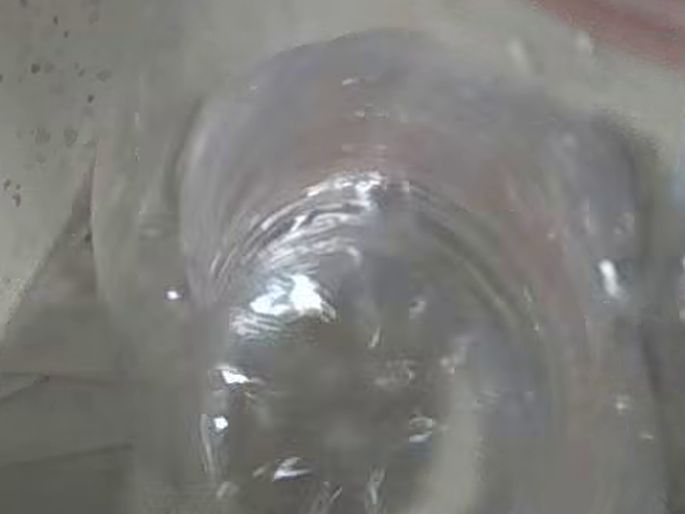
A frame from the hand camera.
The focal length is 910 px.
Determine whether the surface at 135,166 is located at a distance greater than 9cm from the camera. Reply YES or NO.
YES
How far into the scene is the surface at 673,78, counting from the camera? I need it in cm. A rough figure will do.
Roughly 23cm
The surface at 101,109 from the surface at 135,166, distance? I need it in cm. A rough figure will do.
Roughly 2cm
